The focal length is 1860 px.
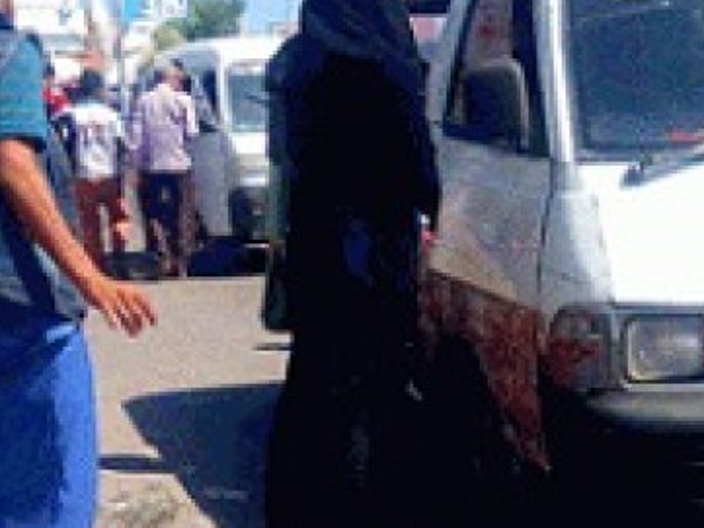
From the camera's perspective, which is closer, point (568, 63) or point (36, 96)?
point (36, 96)

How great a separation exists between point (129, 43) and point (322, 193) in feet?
232

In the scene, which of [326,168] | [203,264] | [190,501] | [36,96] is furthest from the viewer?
[203,264]

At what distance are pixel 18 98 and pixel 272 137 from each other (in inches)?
60.3

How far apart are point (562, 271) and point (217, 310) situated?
7729mm

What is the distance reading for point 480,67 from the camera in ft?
18.2

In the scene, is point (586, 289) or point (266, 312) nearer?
point (586, 289)

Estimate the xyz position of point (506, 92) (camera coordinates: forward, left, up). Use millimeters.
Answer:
(5333, -444, 493)

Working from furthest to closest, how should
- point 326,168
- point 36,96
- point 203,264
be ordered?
1. point 203,264
2. point 326,168
3. point 36,96

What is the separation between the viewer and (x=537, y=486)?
5.11 m

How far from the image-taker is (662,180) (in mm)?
5030

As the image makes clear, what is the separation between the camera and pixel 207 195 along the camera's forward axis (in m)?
15.6

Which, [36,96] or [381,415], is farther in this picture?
[381,415]

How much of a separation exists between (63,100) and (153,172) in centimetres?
150

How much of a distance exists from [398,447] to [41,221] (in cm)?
166

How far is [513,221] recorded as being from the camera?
5.35 meters

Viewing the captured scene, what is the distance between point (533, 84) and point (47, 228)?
195 cm

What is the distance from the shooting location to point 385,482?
541 cm

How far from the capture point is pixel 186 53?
1739 centimetres

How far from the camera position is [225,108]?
52.1 feet

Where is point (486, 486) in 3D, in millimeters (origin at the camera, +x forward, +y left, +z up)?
(5600, -408, -673)

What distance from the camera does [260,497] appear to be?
6.79 metres

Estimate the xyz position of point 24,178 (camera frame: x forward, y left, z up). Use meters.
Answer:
(4.14, 0.72, 0.19)
